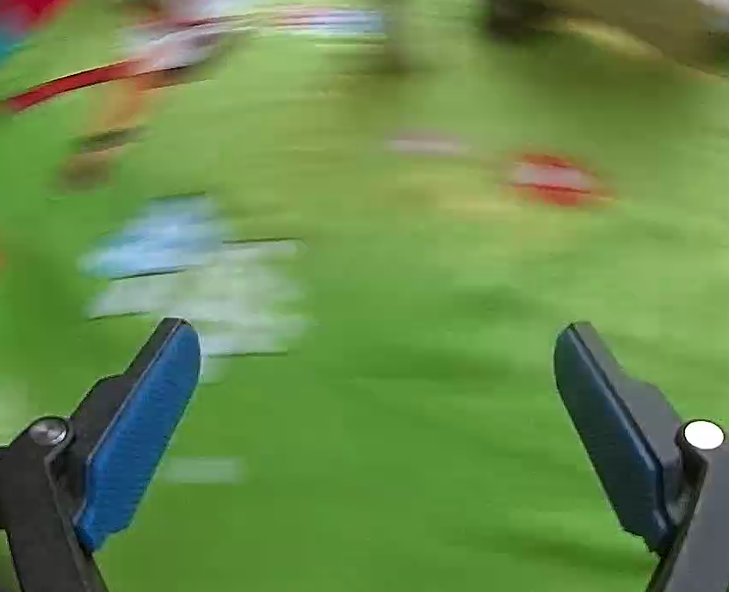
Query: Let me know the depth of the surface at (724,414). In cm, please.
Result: 13.8
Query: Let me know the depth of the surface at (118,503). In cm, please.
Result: 7.4
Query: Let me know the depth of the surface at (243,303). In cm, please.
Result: 19.2
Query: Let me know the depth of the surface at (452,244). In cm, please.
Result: 19.1
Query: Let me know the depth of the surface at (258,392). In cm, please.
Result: 17.3
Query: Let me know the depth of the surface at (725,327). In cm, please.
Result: 15.2
